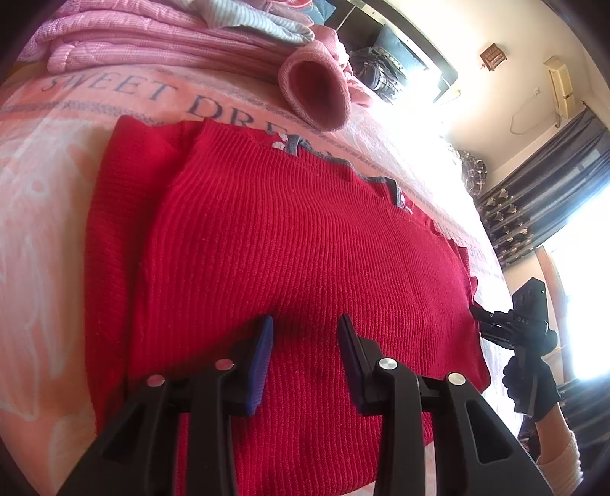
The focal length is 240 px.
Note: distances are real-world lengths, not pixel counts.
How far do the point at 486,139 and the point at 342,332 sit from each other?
8.969ft

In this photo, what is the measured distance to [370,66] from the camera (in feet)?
2.616

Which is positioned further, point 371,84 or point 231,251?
point 371,84

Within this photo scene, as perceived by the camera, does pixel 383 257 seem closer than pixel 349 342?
No

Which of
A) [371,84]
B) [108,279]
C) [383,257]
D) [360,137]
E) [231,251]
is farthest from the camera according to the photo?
[371,84]

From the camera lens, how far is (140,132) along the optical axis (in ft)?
0.322

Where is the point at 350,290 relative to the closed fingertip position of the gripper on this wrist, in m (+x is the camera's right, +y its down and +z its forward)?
(0.030, -0.015, 0.014)

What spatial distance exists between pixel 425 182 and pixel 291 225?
47.0cm

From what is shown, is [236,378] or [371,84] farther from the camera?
[371,84]

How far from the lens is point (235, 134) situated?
0.166 m

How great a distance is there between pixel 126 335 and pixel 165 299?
0.024 meters

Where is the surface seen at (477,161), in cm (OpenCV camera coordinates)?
(170.8, -96.4, 167.7)

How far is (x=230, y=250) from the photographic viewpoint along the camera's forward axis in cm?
10.7

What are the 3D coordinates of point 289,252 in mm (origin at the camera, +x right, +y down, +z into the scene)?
(-8, -4, 129)

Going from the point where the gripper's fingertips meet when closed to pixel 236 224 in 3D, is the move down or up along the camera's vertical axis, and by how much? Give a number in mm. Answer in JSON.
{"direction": "up", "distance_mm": 52}

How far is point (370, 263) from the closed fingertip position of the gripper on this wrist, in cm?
7.1

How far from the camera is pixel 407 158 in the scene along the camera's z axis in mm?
483

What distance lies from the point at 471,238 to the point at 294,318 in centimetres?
62.1

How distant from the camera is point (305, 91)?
0.778 ft

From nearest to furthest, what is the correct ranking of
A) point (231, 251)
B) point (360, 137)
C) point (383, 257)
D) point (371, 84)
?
point (231, 251), point (383, 257), point (360, 137), point (371, 84)

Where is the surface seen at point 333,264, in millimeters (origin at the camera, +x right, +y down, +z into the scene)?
(18, 3, 146)

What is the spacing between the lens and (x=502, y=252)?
1835mm

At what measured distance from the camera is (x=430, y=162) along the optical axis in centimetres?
65.8

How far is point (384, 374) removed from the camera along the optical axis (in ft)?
0.227

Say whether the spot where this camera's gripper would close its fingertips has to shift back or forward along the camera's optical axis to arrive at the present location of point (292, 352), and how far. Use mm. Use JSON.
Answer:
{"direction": "back", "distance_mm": 19}

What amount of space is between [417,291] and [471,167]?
2325mm

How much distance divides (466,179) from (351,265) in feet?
7.673
